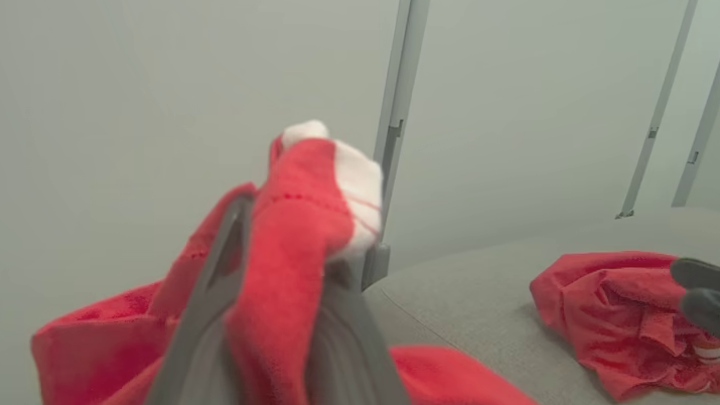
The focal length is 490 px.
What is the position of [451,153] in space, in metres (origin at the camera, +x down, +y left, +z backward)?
(-0.106, -0.195, -1.099)

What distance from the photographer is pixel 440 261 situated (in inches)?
30.14

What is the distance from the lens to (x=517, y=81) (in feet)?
3.768

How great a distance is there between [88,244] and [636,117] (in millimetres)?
1536

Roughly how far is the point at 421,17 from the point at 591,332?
61.3cm

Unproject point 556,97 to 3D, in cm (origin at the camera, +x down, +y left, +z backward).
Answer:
(-25.8, -47.4, -126.6)

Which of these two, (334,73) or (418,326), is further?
(334,73)

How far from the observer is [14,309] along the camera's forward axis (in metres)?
0.607

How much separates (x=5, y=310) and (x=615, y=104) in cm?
152.2

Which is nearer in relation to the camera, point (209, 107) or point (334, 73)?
point (209, 107)

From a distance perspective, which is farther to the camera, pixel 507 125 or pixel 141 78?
pixel 507 125

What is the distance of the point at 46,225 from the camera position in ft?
1.964

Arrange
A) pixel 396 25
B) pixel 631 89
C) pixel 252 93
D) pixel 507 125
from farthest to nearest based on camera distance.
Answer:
pixel 631 89 > pixel 507 125 > pixel 396 25 > pixel 252 93

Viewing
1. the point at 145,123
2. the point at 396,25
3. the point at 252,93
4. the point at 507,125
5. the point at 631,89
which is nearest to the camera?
the point at 145,123

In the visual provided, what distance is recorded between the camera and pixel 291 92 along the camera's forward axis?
0.785 metres

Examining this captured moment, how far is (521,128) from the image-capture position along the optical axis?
122.3 cm

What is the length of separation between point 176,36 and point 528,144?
35.93 inches

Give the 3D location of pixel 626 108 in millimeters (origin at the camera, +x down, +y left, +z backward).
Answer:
(-272, -757, -1508)

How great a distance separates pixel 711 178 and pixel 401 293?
1.276 meters

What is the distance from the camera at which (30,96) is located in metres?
0.536

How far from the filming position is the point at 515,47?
110.3 cm

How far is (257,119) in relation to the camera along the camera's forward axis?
0.761m

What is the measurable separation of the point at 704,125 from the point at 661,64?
210 millimetres
